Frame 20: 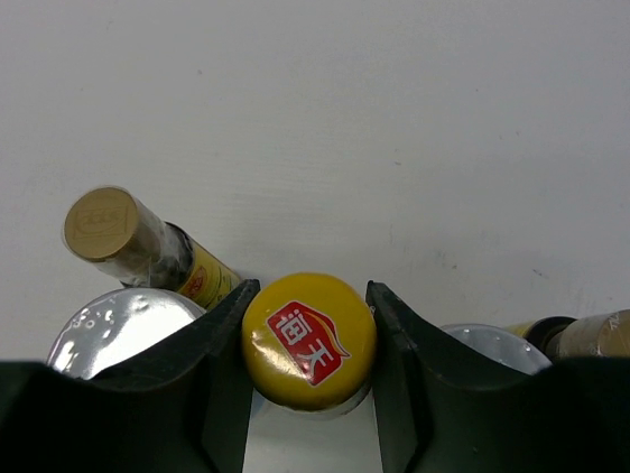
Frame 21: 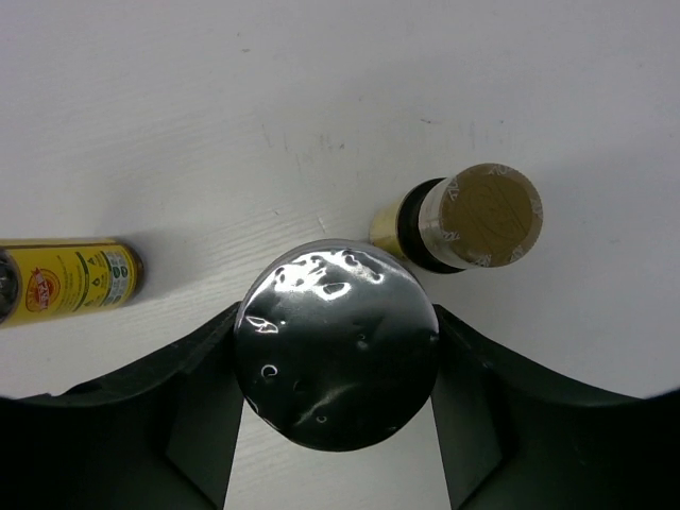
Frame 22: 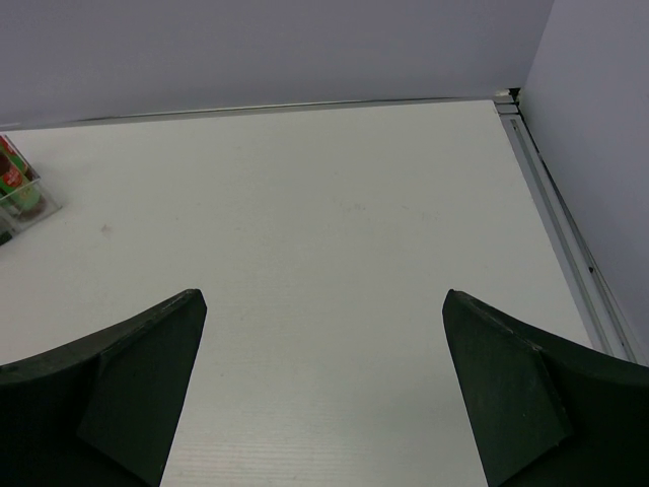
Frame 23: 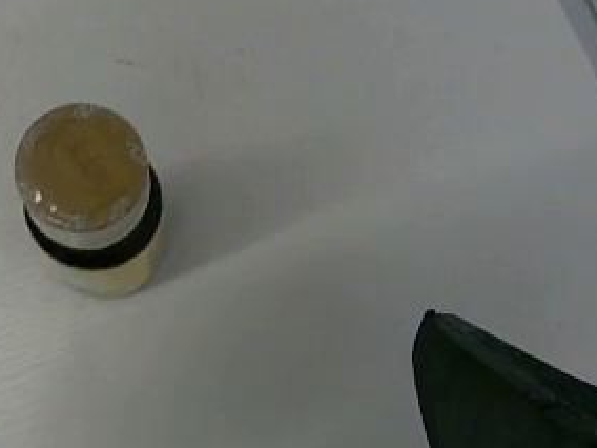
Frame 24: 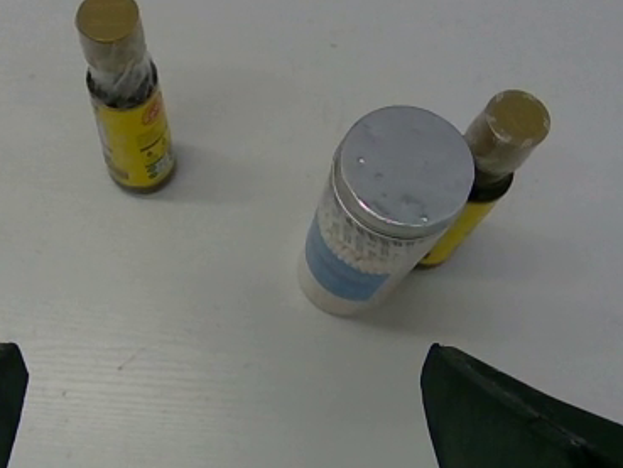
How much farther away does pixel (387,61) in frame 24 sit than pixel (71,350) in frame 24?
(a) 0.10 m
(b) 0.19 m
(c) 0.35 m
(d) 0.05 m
a
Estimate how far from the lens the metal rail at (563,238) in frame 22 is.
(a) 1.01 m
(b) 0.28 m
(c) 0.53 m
c
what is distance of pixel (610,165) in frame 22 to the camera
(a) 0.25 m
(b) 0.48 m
b
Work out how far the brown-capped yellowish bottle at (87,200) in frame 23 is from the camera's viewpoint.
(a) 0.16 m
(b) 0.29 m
a
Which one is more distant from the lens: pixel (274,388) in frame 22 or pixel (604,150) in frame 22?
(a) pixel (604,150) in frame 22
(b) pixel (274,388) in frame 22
a
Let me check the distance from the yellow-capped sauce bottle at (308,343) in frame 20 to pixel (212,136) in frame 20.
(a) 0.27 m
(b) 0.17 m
a
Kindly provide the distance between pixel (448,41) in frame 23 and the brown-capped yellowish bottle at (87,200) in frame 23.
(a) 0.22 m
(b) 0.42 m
a
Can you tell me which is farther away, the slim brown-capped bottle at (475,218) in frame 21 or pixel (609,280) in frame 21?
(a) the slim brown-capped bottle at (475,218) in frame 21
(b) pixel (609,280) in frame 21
b
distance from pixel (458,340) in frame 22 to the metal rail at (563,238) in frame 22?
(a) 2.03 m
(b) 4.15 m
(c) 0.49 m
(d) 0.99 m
c
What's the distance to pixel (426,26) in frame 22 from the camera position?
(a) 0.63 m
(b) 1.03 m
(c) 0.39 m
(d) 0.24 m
a
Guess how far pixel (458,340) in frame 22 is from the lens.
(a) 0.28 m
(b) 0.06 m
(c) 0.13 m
c
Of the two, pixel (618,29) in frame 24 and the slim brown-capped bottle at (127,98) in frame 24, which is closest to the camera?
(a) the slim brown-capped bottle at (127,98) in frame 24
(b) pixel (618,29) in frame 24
a
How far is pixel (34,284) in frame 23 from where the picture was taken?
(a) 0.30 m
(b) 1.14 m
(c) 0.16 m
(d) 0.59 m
a
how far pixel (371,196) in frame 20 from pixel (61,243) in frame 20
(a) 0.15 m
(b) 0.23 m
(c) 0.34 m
b
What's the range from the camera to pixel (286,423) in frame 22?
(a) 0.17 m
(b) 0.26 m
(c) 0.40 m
c
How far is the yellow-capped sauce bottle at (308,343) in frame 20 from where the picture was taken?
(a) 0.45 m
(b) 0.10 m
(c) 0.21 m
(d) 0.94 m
b
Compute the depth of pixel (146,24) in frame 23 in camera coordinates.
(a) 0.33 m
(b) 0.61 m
a
